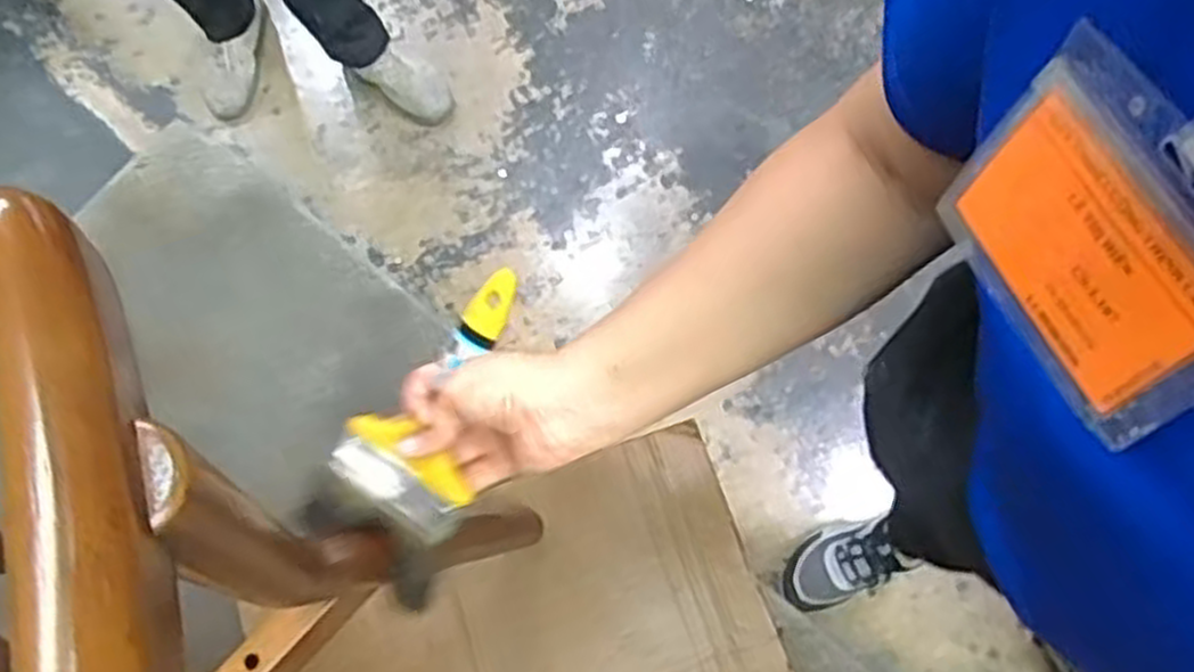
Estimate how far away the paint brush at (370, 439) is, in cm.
58.2
